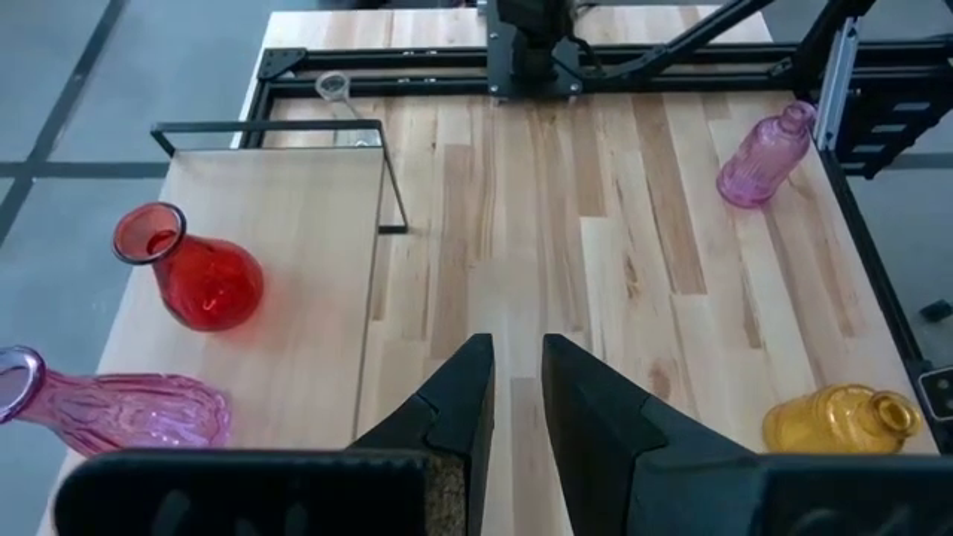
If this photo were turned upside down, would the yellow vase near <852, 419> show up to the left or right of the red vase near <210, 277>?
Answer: left
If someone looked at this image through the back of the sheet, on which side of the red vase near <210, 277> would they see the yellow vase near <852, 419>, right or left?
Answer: left
